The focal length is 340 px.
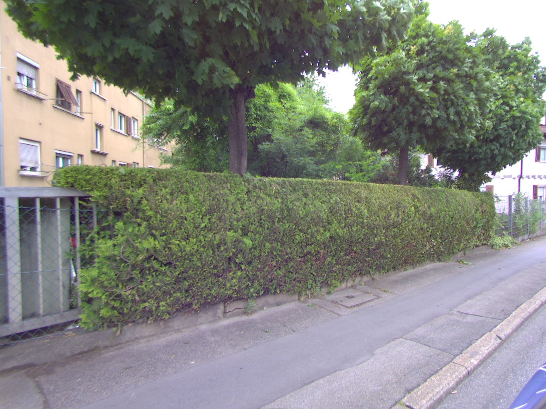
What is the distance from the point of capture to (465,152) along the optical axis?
9203 millimetres

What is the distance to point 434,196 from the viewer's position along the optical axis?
22.9 ft

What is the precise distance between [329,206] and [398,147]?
3714 mm

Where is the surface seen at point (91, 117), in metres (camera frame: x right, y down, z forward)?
(-9.24, -4.28, 17.40)

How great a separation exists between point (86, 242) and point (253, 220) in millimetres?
1668

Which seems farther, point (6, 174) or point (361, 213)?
point (6, 174)

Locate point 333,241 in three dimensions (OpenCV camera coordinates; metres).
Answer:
(0.88, 0.52, 4.88)

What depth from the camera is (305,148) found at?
35.7 feet

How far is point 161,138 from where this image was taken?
1226 cm

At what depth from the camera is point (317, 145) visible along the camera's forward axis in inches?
464

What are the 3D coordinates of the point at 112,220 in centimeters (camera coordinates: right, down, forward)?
(-144, 13, 307)

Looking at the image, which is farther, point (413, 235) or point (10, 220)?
point (413, 235)

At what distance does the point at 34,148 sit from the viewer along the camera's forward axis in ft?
43.3

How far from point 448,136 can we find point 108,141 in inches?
719

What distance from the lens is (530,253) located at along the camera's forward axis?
9270 millimetres

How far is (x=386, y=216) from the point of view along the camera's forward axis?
5707mm

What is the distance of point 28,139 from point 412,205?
44.9ft

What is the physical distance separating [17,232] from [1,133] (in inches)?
448

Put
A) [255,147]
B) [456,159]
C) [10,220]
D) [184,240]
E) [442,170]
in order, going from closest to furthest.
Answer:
[10,220], [184,240], [456,159], [442,170], [255,147]

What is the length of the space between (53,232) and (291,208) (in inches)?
98.3

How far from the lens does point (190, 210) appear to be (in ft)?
11.0

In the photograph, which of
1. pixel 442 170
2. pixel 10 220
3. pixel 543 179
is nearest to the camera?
pixel 10 220

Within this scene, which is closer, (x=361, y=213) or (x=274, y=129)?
(x=361, y=213)
